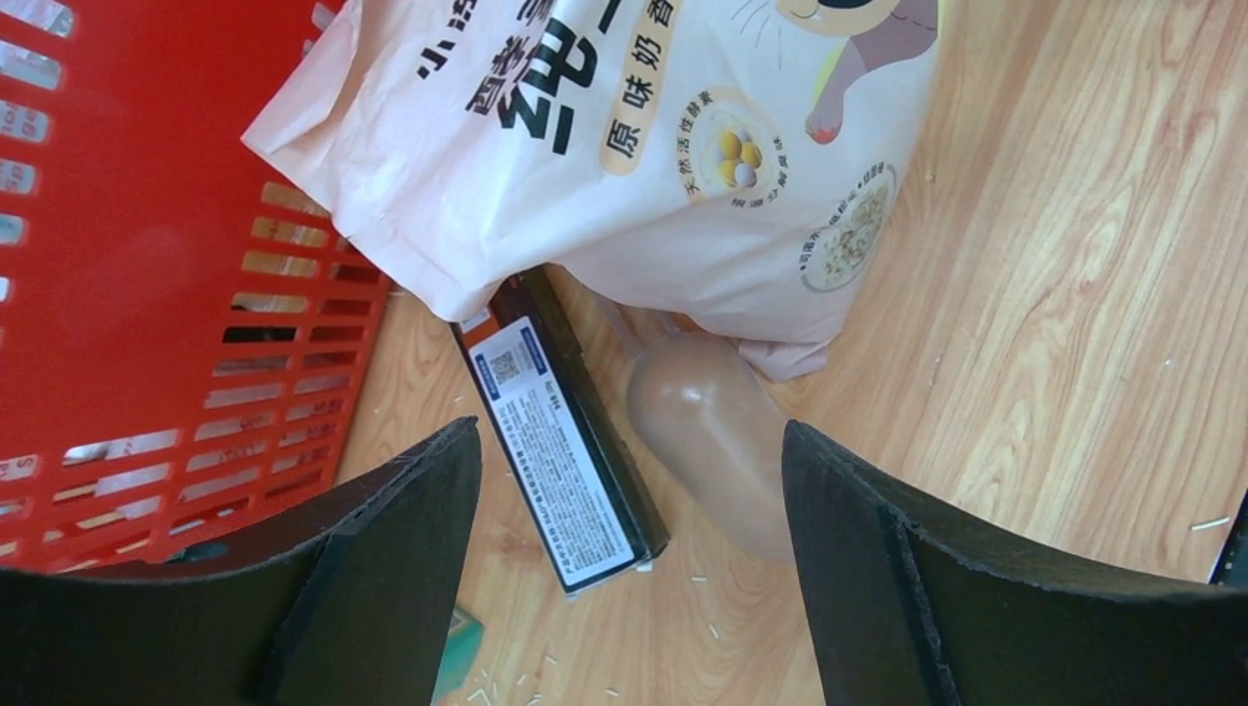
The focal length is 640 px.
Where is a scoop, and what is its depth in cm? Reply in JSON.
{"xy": [704, 415], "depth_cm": 27.7}
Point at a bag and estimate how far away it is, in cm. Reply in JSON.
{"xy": [661, 143], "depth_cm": 16.0}
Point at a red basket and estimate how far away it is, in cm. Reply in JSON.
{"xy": [193, 300], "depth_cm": 25.0}
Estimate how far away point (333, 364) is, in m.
0.34
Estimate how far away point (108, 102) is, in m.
0.20
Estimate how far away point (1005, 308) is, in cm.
26.9
